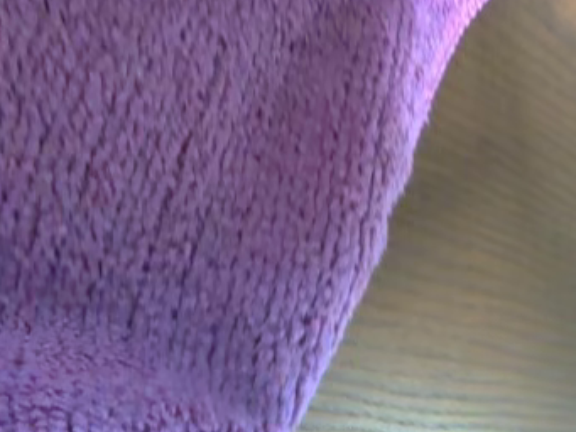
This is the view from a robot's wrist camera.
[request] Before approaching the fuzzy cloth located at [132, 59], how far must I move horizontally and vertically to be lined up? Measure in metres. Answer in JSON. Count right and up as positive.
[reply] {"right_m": -0.037, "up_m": 0.052}
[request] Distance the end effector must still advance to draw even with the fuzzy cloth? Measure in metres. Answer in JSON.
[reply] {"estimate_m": 0.019}
